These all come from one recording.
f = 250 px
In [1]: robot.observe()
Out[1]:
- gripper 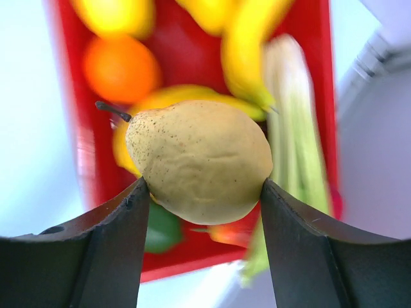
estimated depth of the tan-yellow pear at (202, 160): 12 cm
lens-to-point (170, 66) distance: 32 cm
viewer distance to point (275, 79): 29 cm
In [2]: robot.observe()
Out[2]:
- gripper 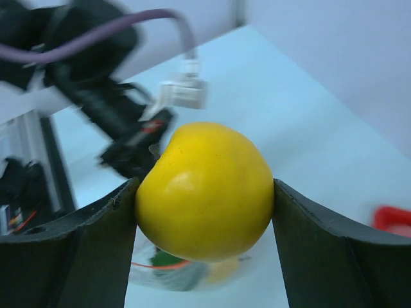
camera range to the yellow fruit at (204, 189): 11 cm
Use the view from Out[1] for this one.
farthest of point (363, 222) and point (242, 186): point (363, 222)
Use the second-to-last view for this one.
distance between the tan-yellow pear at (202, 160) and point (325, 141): 23 cm
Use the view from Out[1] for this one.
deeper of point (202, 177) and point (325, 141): point (325, 141)
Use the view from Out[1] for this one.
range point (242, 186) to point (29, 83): 31 cm
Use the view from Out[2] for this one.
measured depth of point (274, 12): 71 cm
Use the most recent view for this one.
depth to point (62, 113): 75 cm
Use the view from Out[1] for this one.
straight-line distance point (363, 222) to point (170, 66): 30 cm
